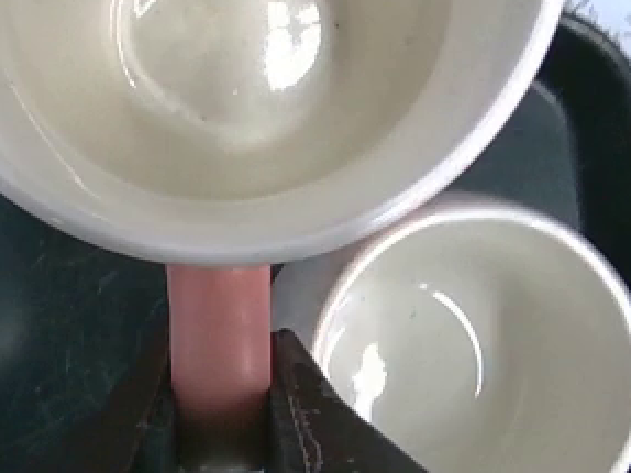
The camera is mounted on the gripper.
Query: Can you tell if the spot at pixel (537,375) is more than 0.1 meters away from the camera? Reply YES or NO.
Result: YES
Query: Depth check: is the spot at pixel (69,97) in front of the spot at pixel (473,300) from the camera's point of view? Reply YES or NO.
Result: YES
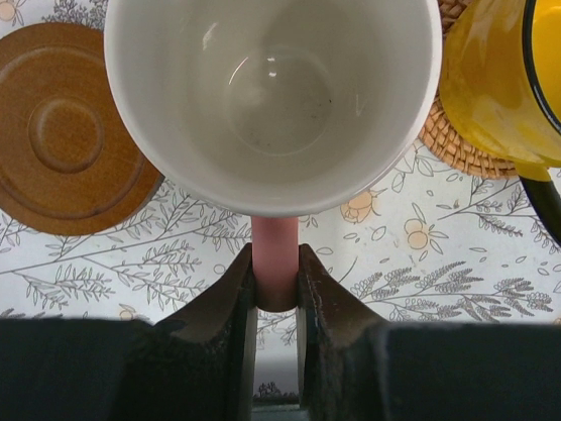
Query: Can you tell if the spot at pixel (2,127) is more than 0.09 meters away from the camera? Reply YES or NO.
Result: YES
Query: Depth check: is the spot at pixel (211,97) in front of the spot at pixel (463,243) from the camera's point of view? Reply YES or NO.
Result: YES
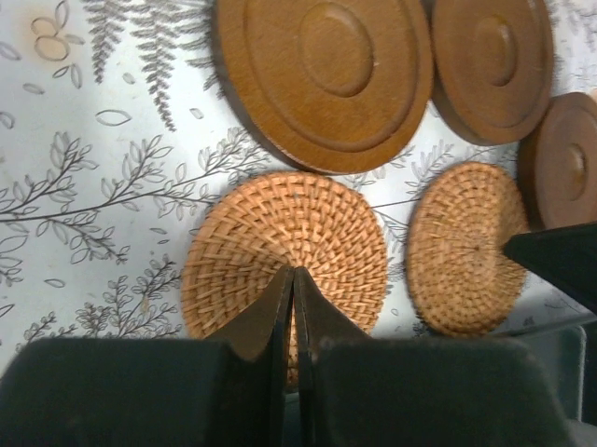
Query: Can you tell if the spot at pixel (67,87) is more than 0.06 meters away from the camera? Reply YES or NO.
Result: YES
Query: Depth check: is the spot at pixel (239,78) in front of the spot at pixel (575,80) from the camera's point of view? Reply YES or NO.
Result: YES
